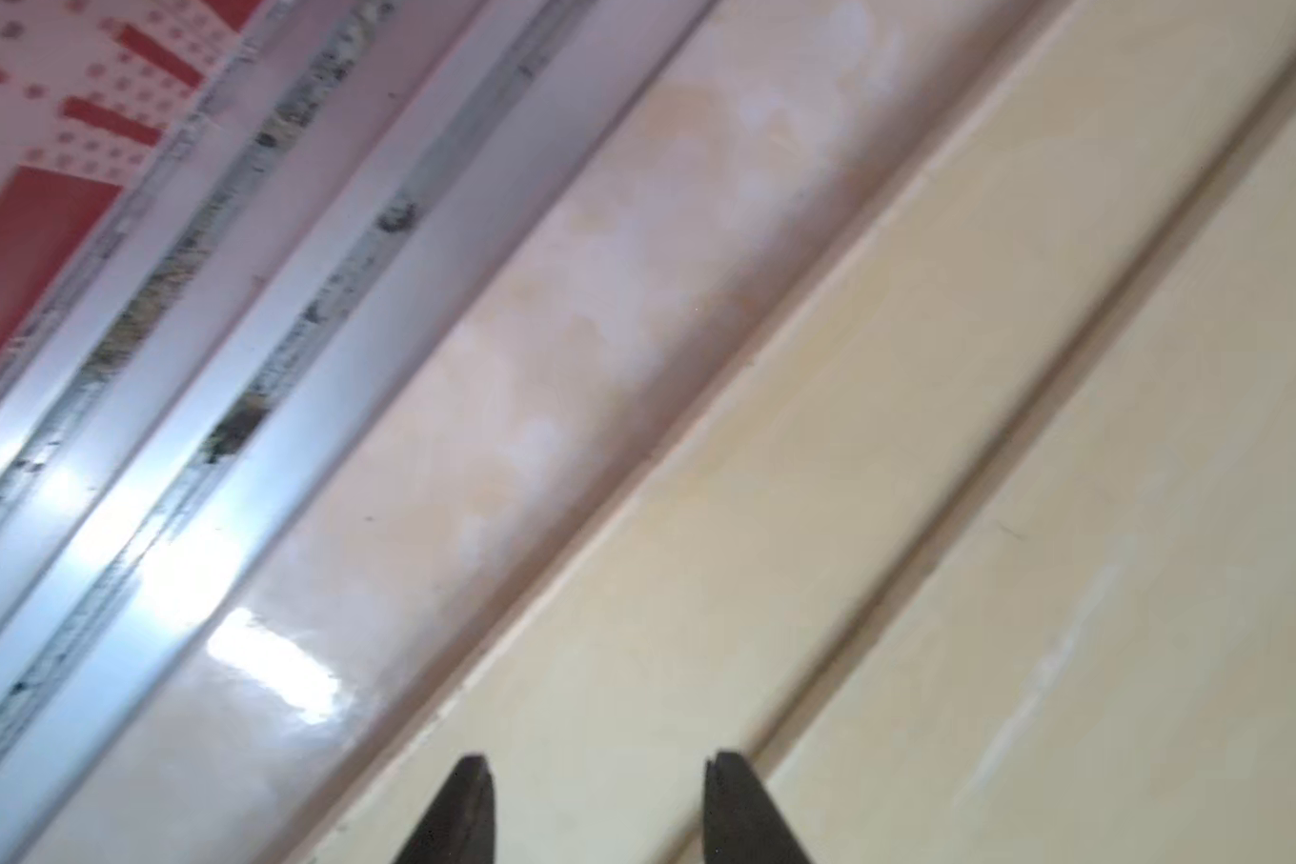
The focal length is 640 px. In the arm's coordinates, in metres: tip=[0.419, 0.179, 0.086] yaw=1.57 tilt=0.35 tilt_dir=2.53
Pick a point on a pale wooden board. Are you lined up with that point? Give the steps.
Pale wooden board: at (678, 628)
Going straight down, the gripper lands at: (543, 607)
Offset right in the picture ≈ 0.035 m
Offset up in the picture ≈ -0.009 m
Picture right, in the arm's axes = (cos(yaw), sin(yaw)) = (cos(1.57), sin(1.57)) = (0.001, 1.000)
Picture up, in the arm's axes = (-sin(yaw), cos(yaw)) = (-1.000, 0.001)
Move = offset right × picture right + offset up × picture up = 0.035 × (0.001, 1.000) + (-0.009) × (-1.000, 0.001) = (0.009, 0.035) m
Goal = tip + move = (0.419, 0.179) + (0.009, 0.035) = (0.428, 0.214) m
Length of the move = √(0.009² + 0.035²) = 0.036 m
Lined up (within 0.02 m)? 0.036 ≥ 0.02, so no
